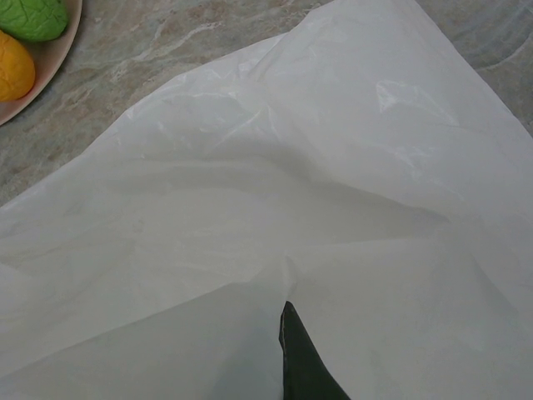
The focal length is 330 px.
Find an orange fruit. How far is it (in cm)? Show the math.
Location: (17, 67)
Endpoints: (17, 42), (17, 98)
Apparent size = 98 - 42 = 56 px
Actual size ≈ 5.2 cm
Depth = focal length · actual size / apparent size = 330 · 5.2 / 56 = 30.6 cm
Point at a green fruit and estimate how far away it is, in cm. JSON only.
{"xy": [28, 20], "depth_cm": 30.5}
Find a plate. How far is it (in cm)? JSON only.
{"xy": [48, 54], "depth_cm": 34.0}
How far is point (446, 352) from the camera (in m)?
0.197
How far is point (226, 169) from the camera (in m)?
0.273
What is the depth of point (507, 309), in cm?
20.1
